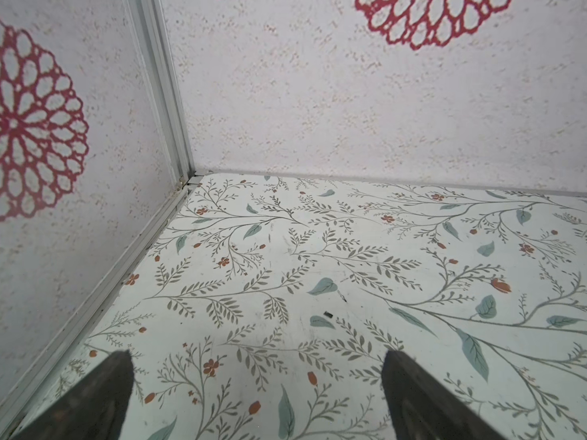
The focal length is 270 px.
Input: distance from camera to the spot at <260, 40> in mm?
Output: roughly 386 mm
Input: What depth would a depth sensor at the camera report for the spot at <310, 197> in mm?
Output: roughly 416 mm
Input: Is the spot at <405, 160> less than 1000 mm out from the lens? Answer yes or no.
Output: yes
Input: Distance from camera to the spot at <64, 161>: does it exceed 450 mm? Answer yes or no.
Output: no
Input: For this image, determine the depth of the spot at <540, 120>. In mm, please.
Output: roughly 419 mm
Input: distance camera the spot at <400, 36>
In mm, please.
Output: roughly 372 mm
